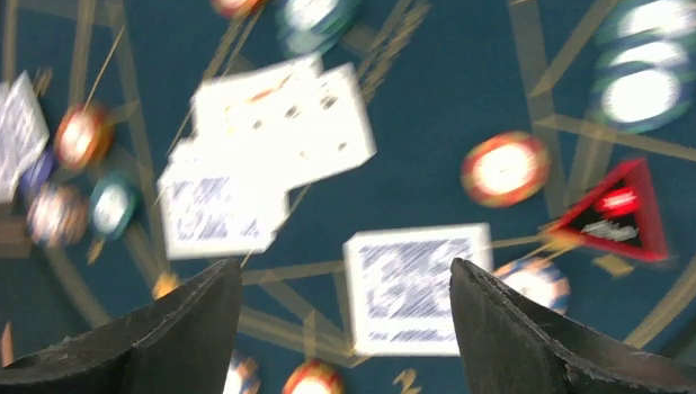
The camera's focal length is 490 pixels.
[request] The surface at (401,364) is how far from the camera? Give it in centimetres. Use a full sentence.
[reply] The surface at (401,364) sits 32.6 centimetres from the camera.
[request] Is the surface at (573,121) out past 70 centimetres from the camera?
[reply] No
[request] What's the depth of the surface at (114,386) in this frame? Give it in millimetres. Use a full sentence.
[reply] The depth of the surface at (114,386) is 75 millimetres.
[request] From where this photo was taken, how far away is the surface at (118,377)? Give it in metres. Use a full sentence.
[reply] Along the camera's viewing axis, the surface at (118,377) is 0.076 metres out.
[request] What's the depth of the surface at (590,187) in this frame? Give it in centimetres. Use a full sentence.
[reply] Seen from the camera, the surface at (590,187) lies at a depth of 28.3 centimetres.
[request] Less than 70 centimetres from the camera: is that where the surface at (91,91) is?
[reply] Yes
